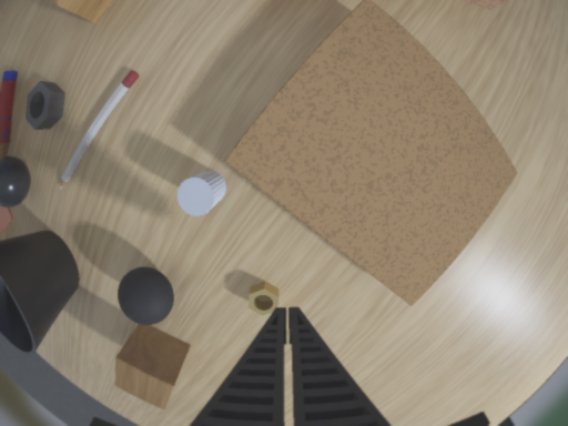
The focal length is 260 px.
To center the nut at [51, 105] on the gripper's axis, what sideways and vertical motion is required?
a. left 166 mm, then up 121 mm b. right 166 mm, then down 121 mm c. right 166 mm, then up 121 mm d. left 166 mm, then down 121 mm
a.

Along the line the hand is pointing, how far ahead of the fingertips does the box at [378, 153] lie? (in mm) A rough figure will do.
24 mm

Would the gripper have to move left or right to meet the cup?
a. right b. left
b.

